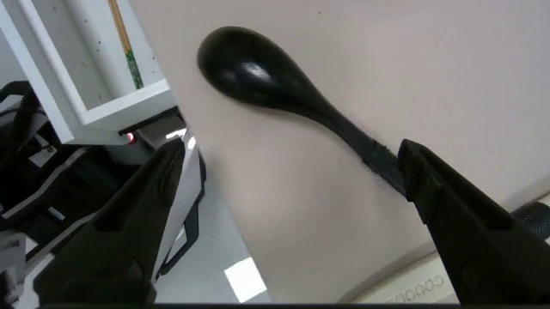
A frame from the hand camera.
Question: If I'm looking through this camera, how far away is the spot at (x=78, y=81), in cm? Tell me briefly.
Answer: 43.8 cm or so.

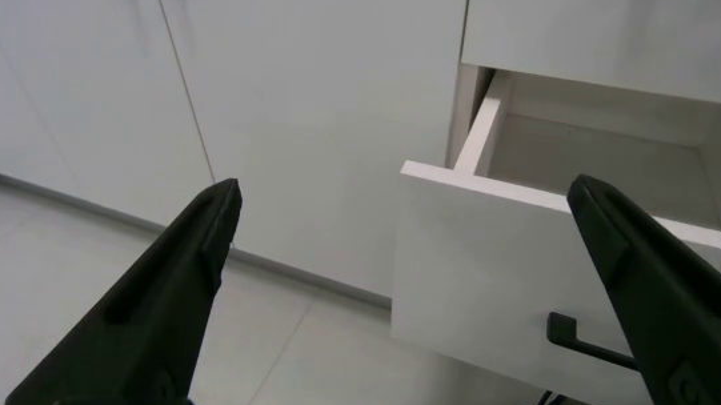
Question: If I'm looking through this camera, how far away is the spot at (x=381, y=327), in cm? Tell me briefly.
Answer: 80.3 cm or so.

